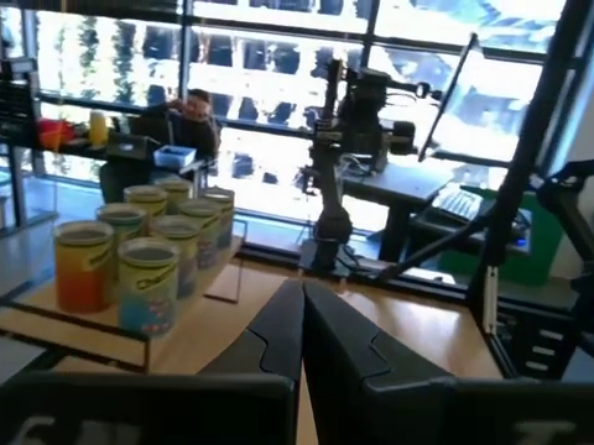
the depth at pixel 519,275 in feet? 10.2
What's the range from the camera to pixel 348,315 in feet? 0.3
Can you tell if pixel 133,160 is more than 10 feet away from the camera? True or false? false
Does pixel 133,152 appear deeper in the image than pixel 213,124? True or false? false
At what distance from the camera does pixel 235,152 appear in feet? 12.0
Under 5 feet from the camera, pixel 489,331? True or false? true
